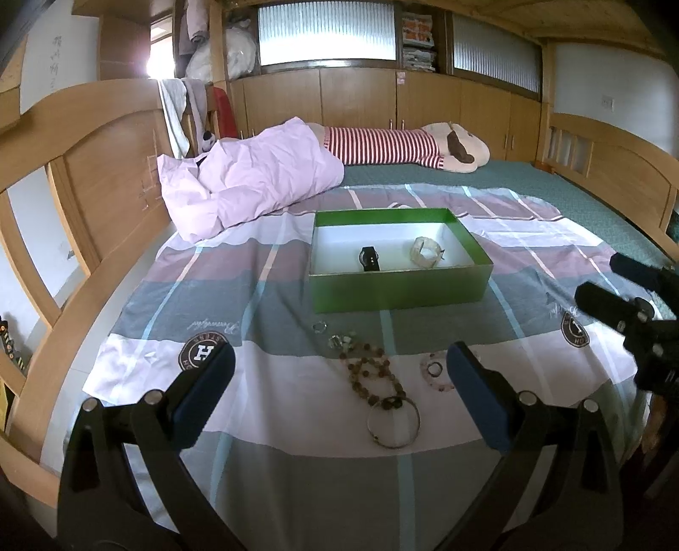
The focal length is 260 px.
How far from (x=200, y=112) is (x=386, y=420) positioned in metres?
1.031

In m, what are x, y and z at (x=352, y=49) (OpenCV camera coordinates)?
(0.064, -1.123, 0.982)

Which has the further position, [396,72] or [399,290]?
[396,72]

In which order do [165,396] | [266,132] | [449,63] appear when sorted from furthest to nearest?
[449,63], [266,132], [165,396]

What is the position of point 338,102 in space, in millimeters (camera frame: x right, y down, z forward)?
(-7, -820, 1095)

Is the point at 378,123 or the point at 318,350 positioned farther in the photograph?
the point at 378,123

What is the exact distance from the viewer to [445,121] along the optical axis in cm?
117.0

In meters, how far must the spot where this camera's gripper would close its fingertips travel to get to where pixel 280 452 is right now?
0.182

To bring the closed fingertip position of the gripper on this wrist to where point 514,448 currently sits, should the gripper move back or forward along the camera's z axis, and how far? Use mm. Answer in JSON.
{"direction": "back", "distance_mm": 86}

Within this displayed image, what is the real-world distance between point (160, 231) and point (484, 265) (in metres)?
0.724

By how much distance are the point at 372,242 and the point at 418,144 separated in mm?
754

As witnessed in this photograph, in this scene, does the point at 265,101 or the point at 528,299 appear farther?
the point at 265,101

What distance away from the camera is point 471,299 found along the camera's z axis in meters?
0.376

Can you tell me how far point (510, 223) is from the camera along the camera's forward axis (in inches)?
23.54

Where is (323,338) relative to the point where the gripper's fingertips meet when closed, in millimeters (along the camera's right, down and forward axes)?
(-22, 58, 209)

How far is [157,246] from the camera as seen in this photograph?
542 millimetres

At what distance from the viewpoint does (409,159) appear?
40.85 inches

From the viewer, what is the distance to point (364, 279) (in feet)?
1.123

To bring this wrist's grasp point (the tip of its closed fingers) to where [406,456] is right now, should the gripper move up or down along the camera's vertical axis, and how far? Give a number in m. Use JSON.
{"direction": "down", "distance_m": 0.154}

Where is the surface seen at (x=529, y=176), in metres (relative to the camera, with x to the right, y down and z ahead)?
(0.992, -0.486, 1.032)

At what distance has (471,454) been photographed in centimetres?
19.5

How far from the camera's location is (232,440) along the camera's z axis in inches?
8.55

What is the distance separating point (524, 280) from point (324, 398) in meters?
0.413

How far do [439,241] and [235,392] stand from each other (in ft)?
1.486

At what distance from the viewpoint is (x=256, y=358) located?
300 millimetres

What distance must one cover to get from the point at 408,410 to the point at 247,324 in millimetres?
234

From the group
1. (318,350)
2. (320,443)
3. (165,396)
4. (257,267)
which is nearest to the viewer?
(165,396)
